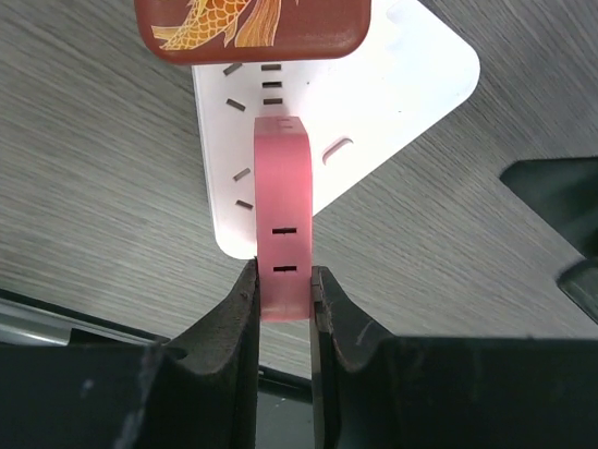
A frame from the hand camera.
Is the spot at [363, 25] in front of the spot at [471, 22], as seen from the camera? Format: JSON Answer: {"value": true}
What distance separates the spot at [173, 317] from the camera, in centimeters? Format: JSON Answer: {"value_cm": 24.7}
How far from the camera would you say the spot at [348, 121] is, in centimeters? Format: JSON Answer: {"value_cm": 16.9}
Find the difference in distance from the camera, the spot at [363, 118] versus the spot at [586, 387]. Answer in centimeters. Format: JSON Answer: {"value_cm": 13.7}
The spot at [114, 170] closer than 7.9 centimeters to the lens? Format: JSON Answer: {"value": false}
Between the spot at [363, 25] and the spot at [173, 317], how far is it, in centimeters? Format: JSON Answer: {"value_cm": 19.8}
